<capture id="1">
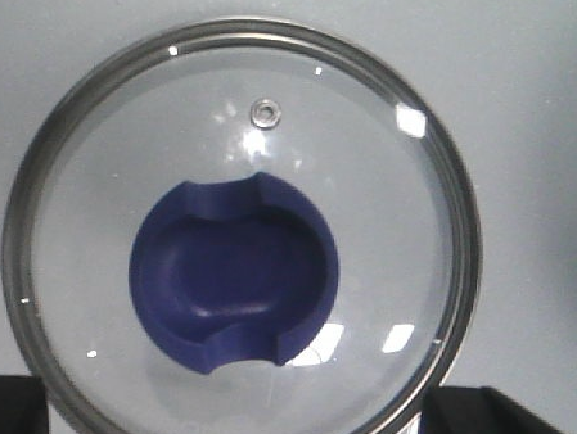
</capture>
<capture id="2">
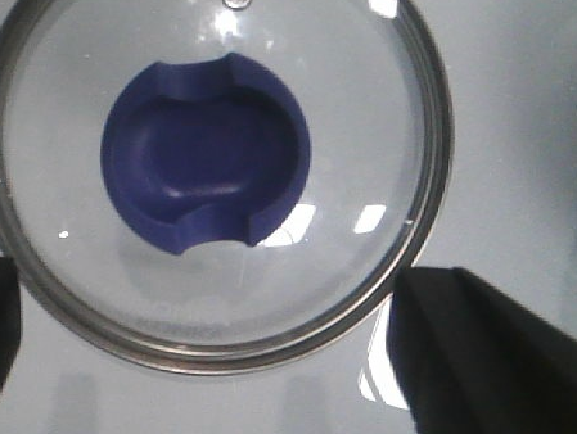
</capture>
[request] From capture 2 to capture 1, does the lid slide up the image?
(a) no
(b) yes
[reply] a
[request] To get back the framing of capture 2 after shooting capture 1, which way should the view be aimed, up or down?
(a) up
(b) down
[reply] b
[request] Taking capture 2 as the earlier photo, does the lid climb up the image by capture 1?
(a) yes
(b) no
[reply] b
